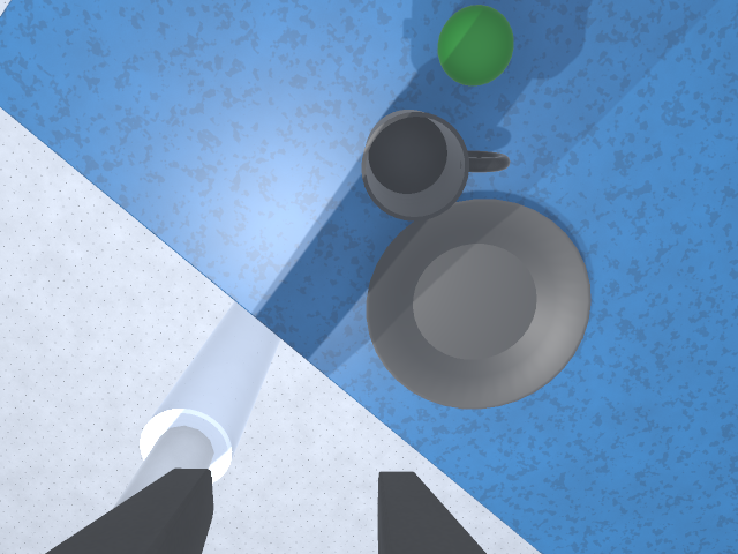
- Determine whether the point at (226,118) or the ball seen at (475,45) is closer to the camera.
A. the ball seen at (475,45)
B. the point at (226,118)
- A
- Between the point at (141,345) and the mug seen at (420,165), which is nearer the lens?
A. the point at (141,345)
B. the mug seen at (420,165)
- B
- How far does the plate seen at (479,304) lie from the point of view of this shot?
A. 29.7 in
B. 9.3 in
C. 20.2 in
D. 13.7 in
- C
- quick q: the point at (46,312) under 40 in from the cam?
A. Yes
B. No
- B
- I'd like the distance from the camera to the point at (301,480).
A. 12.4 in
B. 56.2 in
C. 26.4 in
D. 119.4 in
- B
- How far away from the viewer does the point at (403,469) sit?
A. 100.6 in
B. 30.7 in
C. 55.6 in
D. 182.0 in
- C
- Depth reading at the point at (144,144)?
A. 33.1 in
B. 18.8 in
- B
